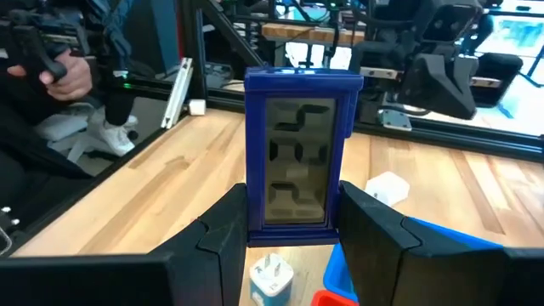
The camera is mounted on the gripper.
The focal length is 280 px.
From where this photo was taken, how far away is pixel <122, 235>? Tell me briefly.
Roughly 0.325m from the viewpoint.

Compute the depth of the grey screen seen at <297, 153> in camera coordinates. Tell me briefly.
Around 0.091m.

I'd like the distance from the camera to the white plug seen at <271, 276>. Tell me briefly.
It's about 0.247m away.

